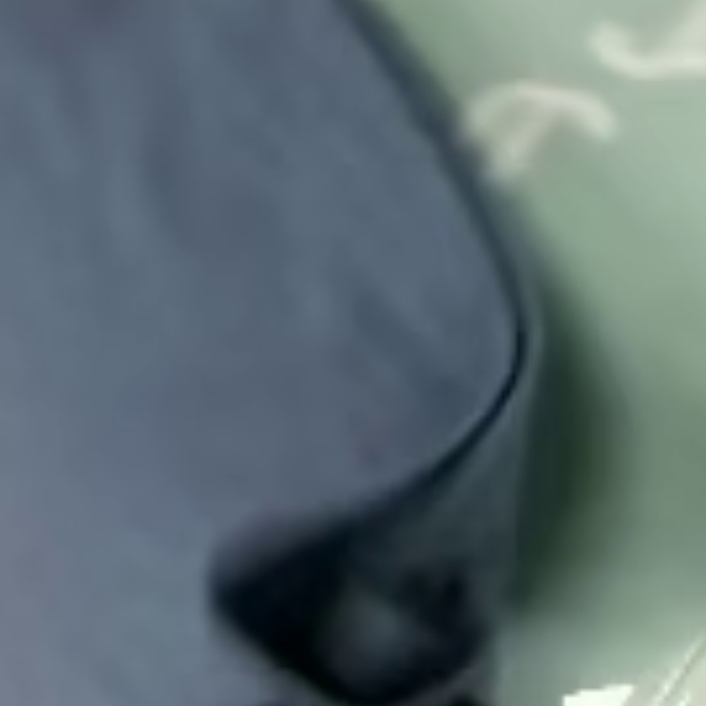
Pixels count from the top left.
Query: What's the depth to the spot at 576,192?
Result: around 144 millimetres
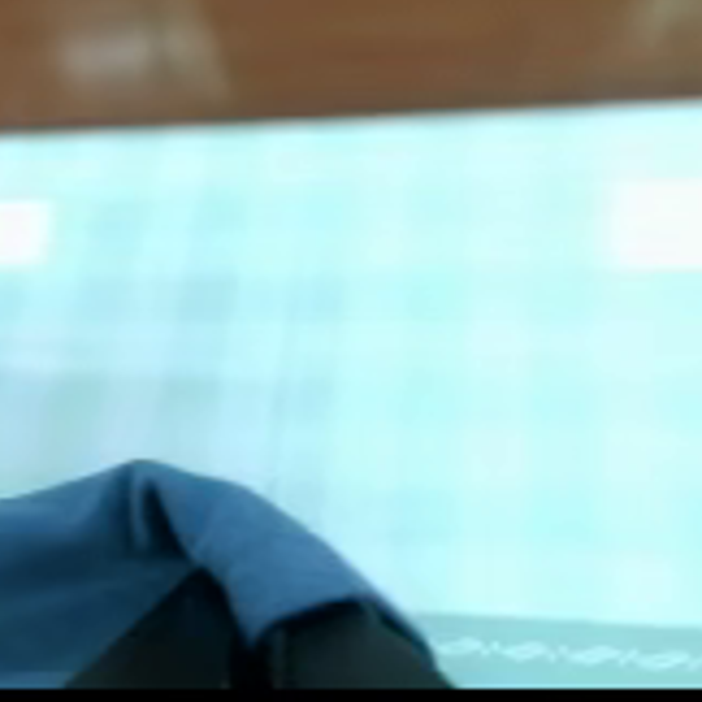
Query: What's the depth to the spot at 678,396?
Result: around 618 millimetres
